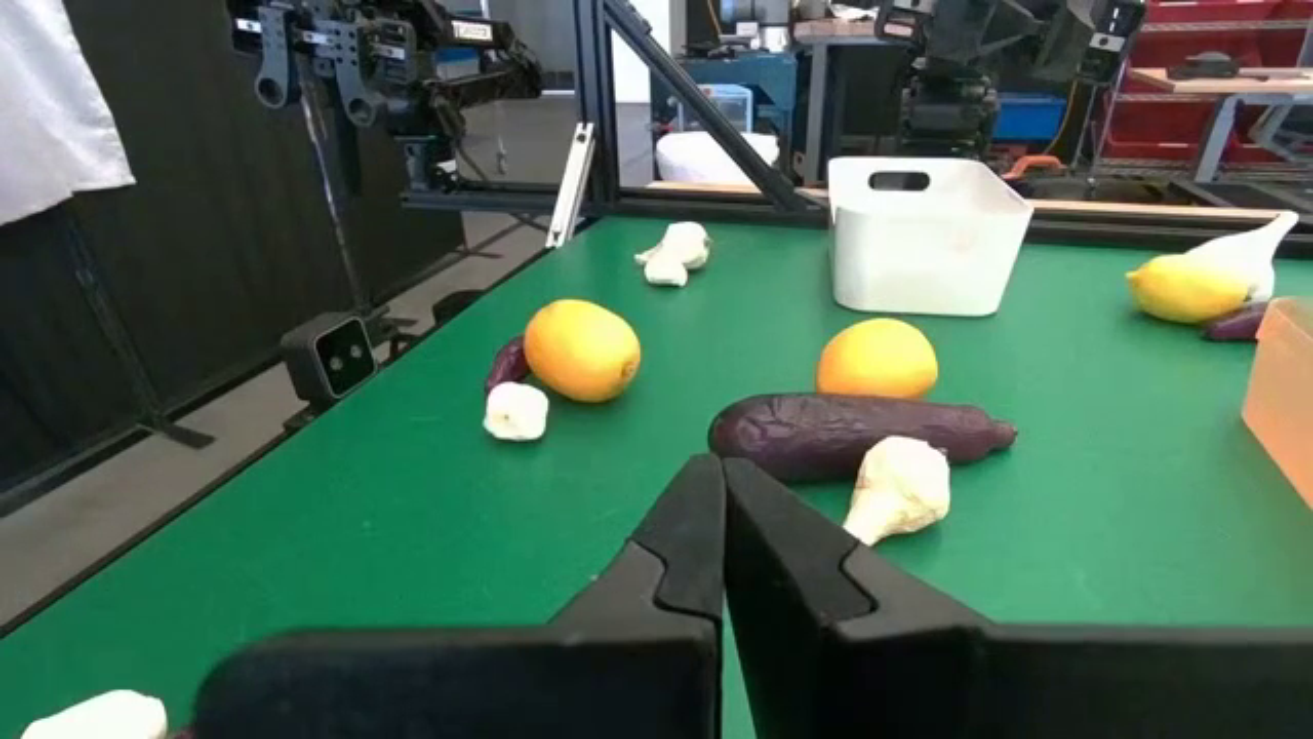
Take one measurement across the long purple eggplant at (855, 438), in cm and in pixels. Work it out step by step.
Actual span ~ 16.1 cm
Edge pixels: (708, 438), (1014, 438)
Apparent span = 1014 - 708 = 306 px
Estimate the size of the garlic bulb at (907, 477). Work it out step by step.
Actual span ~ 4.5 cm
Edge pixels: (891, 534), (919, 439)
Apparent span = sqrt((919 - 891)**2 + (534 - 439)**2) = 99 px
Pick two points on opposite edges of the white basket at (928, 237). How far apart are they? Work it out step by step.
Actual span ~ 13.0 cm
Edge pixels: (833, 237), (1022, 237)
Apparent span = 1022 - 833 = 189 px
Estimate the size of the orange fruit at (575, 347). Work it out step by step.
Actual span ~ 7.0 cm
Edge pixels: (528, 324), (633, 376)
Apparent span = sqrt((633 - 528)**2 + (376 - 324)**2) = 117 px
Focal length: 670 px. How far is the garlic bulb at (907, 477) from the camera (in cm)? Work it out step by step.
Depth = focal length * actual span / apparent span = 670 * 4.5 / 99 = 30.5 cm
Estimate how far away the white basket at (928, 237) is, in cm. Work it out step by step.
Depth = focal length * actual span / apparent span = 670 * 13.0 / 189 = 46.1 cm
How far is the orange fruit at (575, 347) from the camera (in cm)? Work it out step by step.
Depth = focal length * actual span / apparent span = 670 * 7.0 / 117 = 40.1 cm
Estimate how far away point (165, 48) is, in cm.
186.9
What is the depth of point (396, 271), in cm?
295.0
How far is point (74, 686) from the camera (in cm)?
23.4
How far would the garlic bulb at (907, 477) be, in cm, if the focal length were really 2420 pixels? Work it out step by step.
Depth = focal length * actual span / apparent span = 2420 * 4.5 / 99 = 110.0 cm
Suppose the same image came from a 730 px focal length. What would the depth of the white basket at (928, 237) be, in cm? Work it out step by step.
Depth = focal length * actual span / apparent span = 730 * 13.0 / 189 = 50.2 cm
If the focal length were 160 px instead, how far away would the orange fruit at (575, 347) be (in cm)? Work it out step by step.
Depth = focal length * actual span / apparent span = 160 * 7.0 / 117 = 9.6 cm
